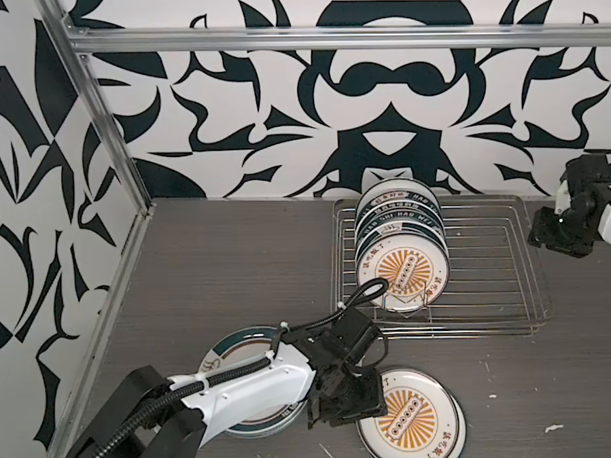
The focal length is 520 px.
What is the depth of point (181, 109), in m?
1.080
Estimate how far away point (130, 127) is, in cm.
110.9
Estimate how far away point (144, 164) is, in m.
1.175
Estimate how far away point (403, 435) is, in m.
0.858
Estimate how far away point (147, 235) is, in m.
1.207
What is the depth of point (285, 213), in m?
1.097
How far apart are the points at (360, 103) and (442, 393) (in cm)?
60.2
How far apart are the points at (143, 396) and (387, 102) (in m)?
0.789
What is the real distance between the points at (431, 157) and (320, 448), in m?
0.672
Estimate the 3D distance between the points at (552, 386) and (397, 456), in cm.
31.8
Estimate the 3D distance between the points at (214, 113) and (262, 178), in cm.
19.1
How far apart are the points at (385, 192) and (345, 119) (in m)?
0.211
